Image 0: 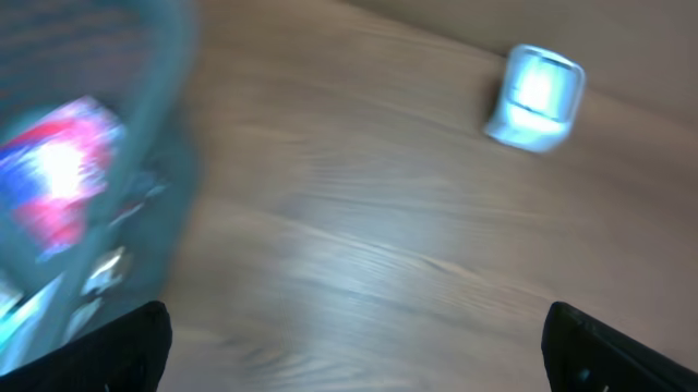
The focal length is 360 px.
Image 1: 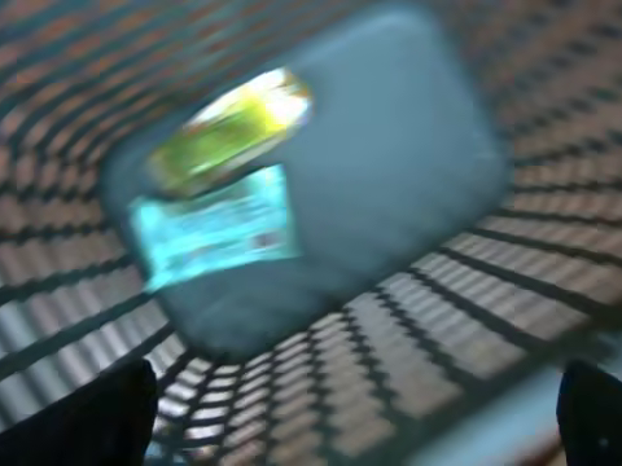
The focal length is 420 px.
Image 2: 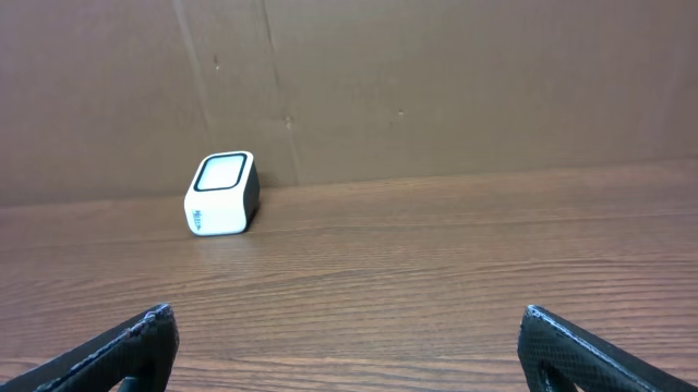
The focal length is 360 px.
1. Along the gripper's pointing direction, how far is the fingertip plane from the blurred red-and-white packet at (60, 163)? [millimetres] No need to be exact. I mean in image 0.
Roughly 278 millimetres.
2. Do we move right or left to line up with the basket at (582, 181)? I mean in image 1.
Right.
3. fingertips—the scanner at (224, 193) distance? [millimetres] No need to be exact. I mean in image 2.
Roughly 450 millimetres.
